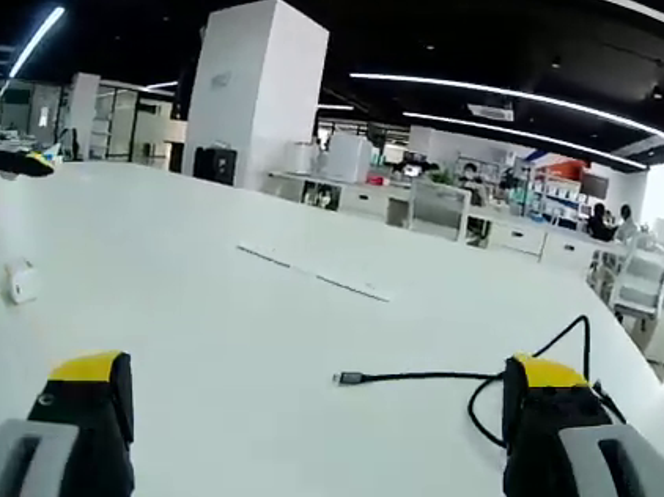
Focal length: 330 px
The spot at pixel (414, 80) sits 454.5 centimetres from the camera.
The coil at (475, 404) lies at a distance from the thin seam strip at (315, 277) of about 32.4 centimetres.
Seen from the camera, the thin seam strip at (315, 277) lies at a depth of 52.8 centimetres.
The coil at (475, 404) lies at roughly 26.4 centimetres from the camera.
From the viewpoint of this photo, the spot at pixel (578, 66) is 280.7 centimetres away.
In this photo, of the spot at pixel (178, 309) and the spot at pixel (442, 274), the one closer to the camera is the spot at pixel (178, 309).
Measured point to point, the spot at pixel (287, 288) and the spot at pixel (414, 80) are 502.9 centimetres apart.
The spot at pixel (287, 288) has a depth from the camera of 46.6 centimetres.
